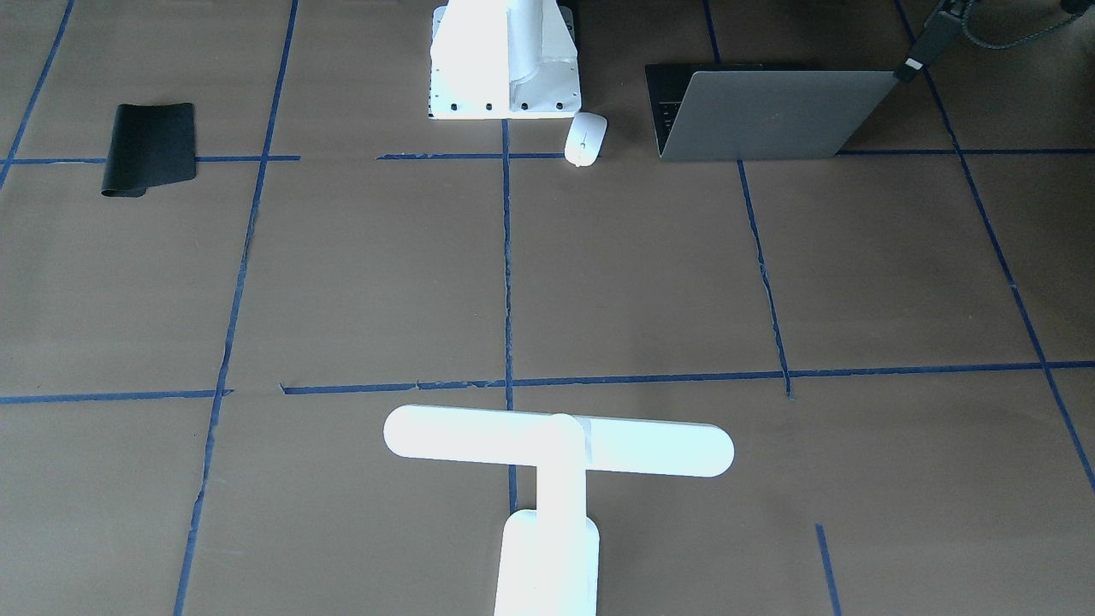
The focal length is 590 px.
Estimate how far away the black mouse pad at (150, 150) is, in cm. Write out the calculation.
Physical size ~ 13.7 cm
Edges: (107, 150), (194, 150)
Size in the image = 194 - 107 = 87 px
Distance from the camera = focal length * physical size / size in the image = 590 * 13.7 / 87 = 92.9 cm
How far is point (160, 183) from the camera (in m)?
0.944
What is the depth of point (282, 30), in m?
1.092
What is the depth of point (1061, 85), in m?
1.128
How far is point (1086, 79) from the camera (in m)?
1.131
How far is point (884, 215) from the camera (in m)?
0.984
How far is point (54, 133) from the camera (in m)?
0.969
